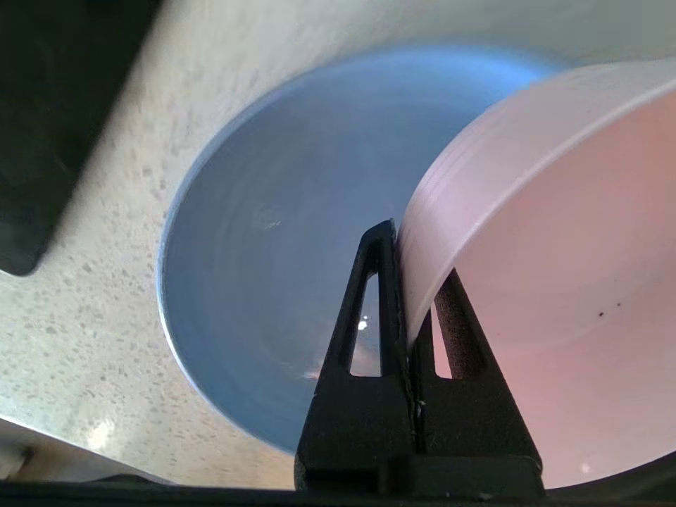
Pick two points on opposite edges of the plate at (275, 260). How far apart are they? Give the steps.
Real size ≈ 16.8 cm
Edge pixels: (191, 384), (419, 50)
Size in pixels = √((419 − 191)² + (384 − 50)²) = 404 px
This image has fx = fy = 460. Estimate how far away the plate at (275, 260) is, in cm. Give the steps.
Depth = focal length × real size ÷ size in pixels = 460 × 16.8 ÷ 404 = 19.1 cm
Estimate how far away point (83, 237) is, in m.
0.197
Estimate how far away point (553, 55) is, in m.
0.162
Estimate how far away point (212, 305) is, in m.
0.200
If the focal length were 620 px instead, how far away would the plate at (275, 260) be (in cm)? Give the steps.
Depth = focal length × real size ÷ size in pixels = 620 × 16.8 ÷ 404 = 25.8 cm
